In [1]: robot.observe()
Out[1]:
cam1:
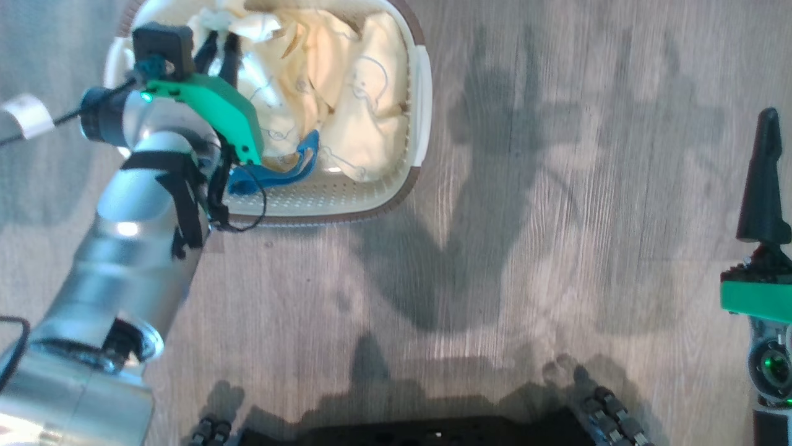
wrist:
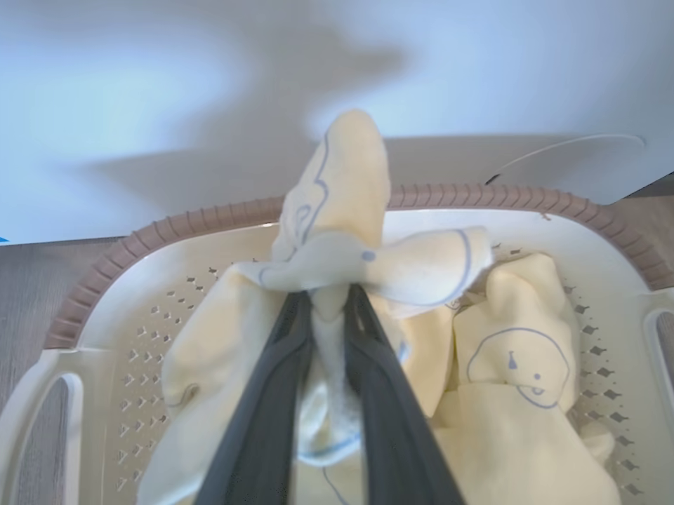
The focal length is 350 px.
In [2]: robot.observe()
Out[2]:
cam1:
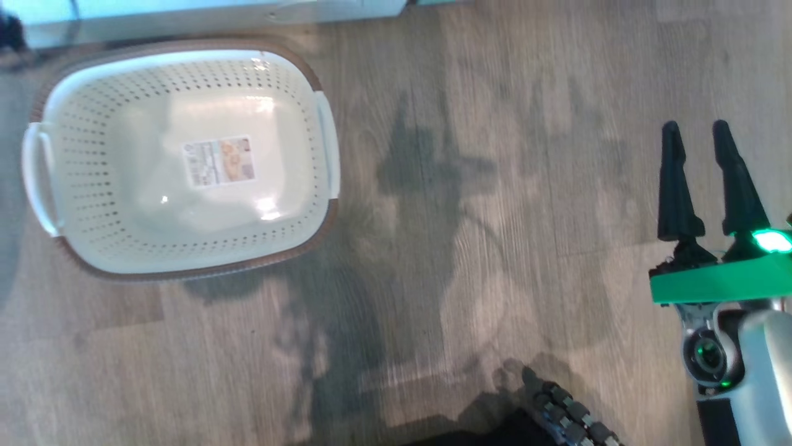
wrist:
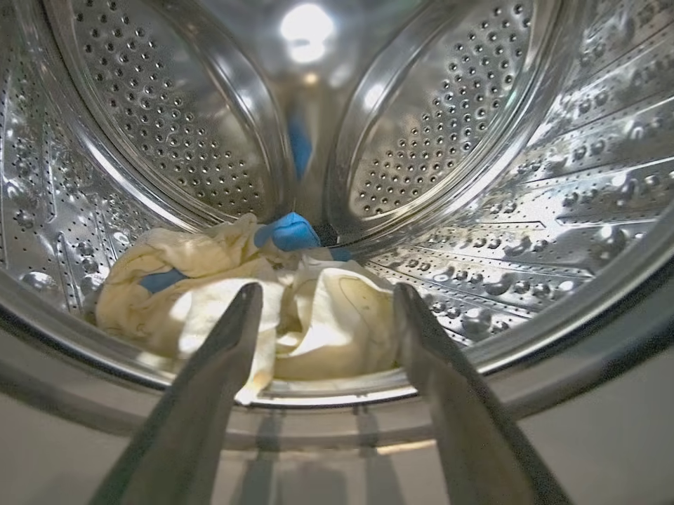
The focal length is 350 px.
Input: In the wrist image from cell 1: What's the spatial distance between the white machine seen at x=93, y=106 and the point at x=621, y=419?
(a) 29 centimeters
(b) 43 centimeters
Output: (a)
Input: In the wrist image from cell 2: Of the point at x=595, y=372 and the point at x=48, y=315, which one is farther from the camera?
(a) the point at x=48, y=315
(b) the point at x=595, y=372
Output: (a)
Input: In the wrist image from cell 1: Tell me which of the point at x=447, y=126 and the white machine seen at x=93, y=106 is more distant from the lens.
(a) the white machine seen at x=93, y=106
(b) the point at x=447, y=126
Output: (b)
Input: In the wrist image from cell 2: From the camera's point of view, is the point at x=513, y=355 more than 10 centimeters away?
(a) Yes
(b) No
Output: (a)
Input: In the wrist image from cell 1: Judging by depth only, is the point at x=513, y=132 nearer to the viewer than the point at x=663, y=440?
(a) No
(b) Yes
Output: (a)
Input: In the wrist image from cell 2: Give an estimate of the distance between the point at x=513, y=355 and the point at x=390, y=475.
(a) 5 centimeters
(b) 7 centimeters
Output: (b)
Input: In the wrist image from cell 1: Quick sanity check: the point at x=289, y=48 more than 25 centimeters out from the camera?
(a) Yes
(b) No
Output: (b)
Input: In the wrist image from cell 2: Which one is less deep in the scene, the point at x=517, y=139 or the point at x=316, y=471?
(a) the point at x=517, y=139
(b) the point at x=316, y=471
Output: (b)
